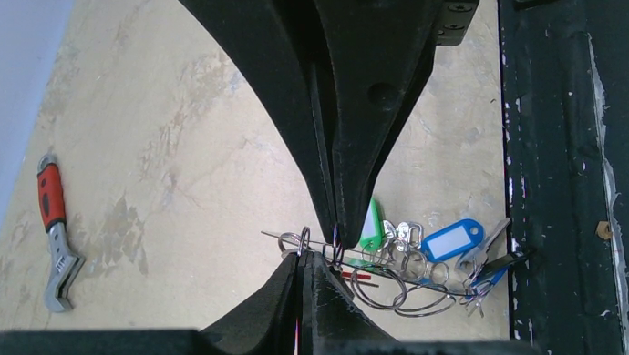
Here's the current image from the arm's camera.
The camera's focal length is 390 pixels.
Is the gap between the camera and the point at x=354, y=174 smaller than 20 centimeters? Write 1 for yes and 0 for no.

1

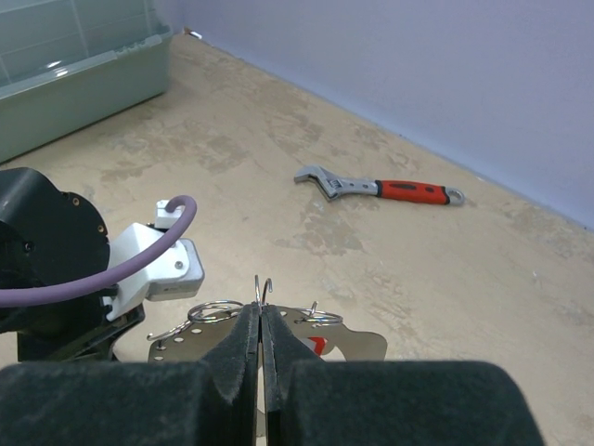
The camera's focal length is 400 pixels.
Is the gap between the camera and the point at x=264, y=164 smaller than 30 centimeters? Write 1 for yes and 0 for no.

0

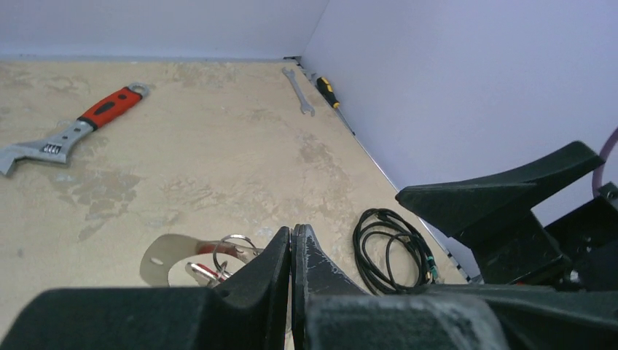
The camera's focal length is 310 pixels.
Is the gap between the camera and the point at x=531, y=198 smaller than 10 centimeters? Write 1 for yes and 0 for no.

0

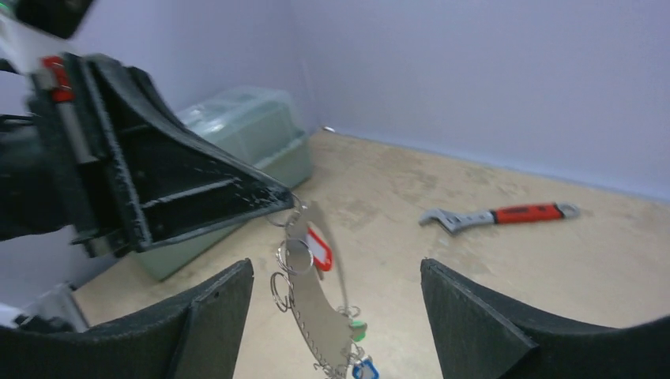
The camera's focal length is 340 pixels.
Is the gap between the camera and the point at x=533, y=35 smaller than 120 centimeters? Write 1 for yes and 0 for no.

1

